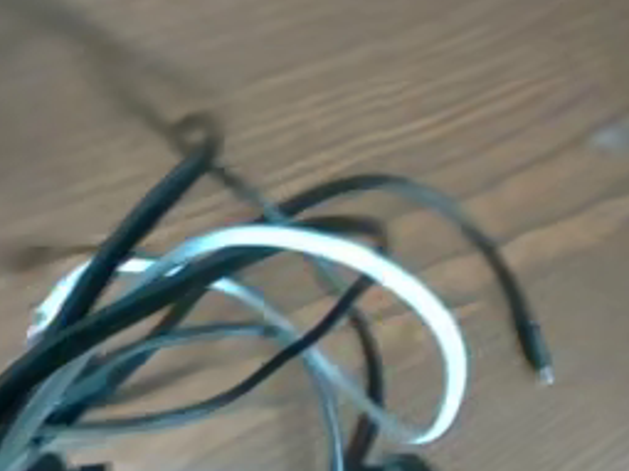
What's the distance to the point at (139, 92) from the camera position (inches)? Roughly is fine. 13 in
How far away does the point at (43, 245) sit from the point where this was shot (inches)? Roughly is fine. 11 in
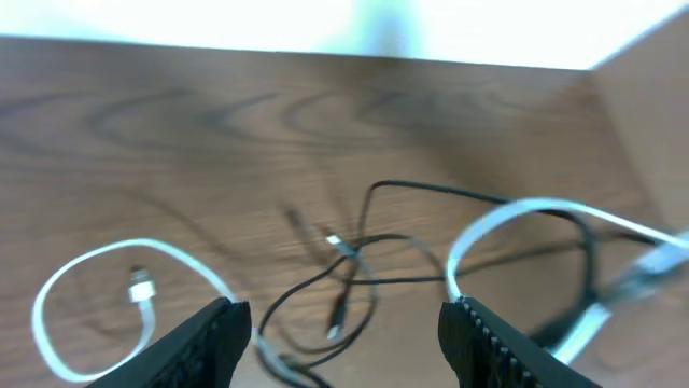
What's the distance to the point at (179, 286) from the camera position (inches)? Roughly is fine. 13 in
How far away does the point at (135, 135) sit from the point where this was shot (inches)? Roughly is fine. 14 in
